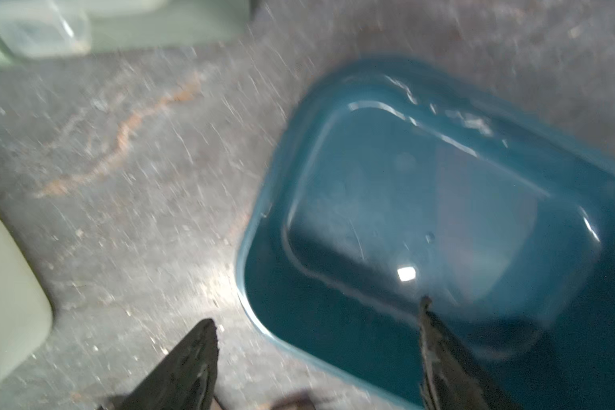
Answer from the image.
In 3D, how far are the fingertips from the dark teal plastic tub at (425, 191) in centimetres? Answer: 14.9 centimeters
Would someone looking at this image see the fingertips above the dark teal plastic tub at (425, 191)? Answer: no
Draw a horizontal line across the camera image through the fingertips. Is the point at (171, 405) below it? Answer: yes
